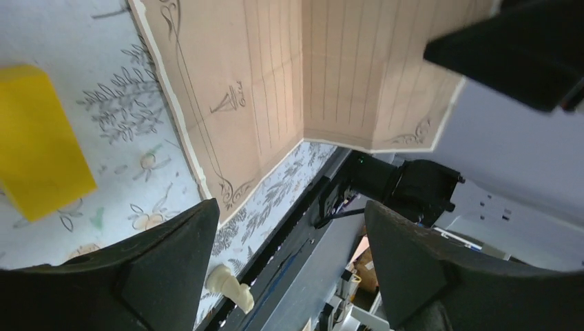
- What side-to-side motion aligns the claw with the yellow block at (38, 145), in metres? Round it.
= left 0.09
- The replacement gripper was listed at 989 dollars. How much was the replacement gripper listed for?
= 989 dollars
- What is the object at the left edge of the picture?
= It is a yellow block lying on the patterned surface.
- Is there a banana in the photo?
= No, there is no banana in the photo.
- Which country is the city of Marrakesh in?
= Morocco
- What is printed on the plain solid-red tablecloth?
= It isn't red; it's whitish with a plant pattern.
